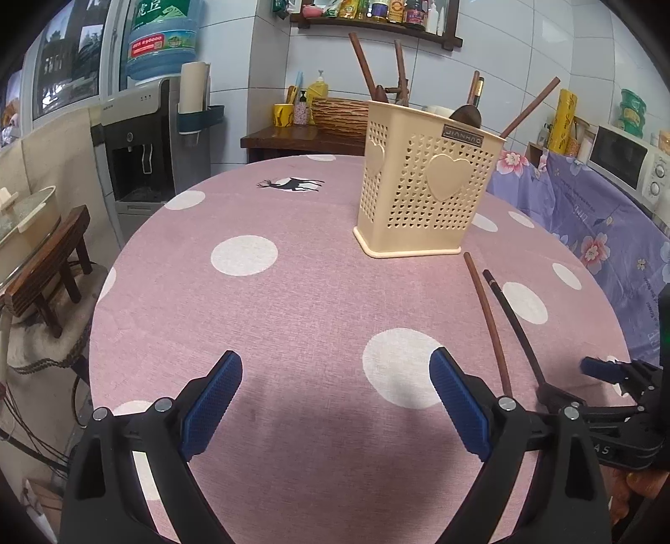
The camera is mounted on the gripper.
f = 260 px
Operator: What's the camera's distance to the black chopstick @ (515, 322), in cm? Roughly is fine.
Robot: 21 cm
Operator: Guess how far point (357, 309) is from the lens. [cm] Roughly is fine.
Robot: 21 cm
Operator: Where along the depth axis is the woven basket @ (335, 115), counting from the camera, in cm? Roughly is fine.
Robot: 71 cm
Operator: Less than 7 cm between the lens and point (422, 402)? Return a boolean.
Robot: False
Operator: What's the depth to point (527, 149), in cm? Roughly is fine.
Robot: 94 cm
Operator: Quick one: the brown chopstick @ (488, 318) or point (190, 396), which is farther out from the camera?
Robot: The brown chopstick @ (488, 318)
